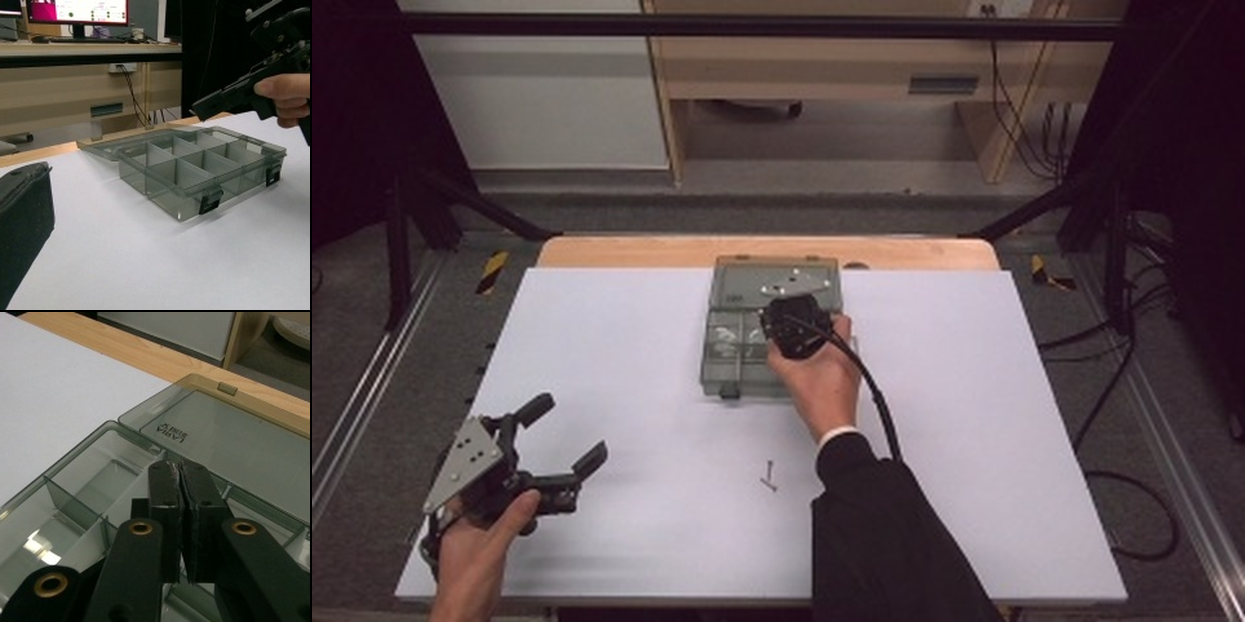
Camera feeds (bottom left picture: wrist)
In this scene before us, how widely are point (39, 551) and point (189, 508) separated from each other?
0.137 meters

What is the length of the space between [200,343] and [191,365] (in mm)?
1110

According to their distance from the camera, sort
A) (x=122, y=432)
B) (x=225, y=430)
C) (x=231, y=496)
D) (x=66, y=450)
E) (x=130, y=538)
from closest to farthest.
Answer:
(x=130, y=538), (x=231, y=496), (x=122, y=432), (x=66, y=450), (x=225, y=430)

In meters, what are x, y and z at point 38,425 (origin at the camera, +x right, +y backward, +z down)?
(-0.107, -0.254, -0.038)

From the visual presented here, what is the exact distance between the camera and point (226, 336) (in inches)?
49.80

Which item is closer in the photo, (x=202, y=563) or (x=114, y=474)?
(x=202, y=563)

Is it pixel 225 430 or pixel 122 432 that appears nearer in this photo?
pixel 122 432

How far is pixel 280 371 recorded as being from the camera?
1.467 meters

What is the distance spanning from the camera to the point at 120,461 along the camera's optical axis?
0.759ft

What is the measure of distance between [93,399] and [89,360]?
0.071 meters

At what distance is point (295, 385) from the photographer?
1.402 metres

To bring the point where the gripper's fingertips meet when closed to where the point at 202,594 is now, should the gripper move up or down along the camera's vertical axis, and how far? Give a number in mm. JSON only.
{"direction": "down", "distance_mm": 58}

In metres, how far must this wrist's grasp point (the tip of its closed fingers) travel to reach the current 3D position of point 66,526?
0.110

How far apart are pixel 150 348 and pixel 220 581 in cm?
36.6

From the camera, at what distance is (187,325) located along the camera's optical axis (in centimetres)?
132.5

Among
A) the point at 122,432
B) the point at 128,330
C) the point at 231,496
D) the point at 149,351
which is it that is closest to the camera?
the point at 231,496

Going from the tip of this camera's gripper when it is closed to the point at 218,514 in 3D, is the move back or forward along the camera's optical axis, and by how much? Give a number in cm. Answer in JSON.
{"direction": "back", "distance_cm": 3.6}

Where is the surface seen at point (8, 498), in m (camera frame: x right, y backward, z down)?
(-0.108, -0.205, 0.023)

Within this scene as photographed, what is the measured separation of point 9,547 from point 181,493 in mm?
137

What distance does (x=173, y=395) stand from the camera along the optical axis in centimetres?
27.5

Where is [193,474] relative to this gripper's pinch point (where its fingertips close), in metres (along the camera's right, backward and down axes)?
(0.006, 0.016, -0.004)

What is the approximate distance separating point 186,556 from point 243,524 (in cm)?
2.1

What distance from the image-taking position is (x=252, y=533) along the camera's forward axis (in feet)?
0.224

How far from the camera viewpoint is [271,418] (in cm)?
27.0

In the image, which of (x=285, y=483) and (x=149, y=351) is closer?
(x=285, y=483)

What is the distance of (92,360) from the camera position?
1.063 ft

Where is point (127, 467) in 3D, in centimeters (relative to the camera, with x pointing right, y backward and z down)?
(-2.3, -22.8, 0.0)
